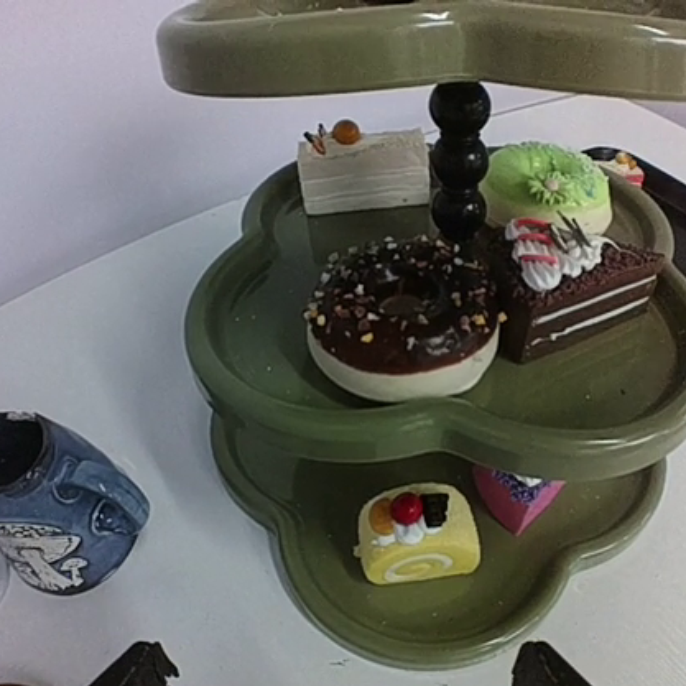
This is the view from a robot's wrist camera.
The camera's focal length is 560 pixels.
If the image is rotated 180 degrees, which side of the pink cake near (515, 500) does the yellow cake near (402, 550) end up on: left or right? Right.
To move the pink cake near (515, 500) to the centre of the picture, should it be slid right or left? Left.
